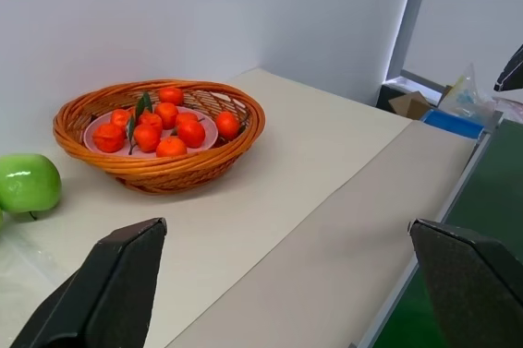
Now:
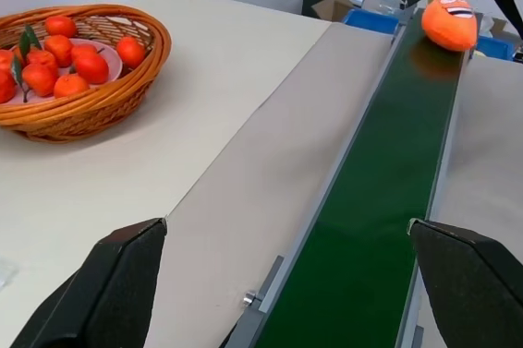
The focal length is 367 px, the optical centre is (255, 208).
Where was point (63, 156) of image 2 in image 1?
[151, 207]
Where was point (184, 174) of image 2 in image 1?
[259, 242]
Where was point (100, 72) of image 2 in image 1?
[197, 138]
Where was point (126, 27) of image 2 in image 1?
[225, 102]
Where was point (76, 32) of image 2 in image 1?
[182, 102]
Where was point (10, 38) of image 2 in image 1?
[128, 100]
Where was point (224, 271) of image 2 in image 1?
[287, 347]
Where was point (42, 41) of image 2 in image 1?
[153, 105]
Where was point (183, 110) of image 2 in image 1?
[264, 181]
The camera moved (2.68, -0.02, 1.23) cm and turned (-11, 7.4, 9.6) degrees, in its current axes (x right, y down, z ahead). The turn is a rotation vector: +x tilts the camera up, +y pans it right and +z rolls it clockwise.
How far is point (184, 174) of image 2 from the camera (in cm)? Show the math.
Same point in image 1: (259, 242)
Lens distortion: small
Corrected for the turn = (259, 242) rotated by (11, -7.4, -9.6) degrees = (211, 174)
Shift in x = 211 − 184 = 27 px
Pixels from centre = 211 − 255 = -44 px
Depth = (focal length × move right − pixels from centre × move ahead) / shift = (367 × 2.68 − (-44) × 1.23) / 27 = (983.56 − (-54.12)) / 27 = 1037.68 / 27 = 38.4 cm
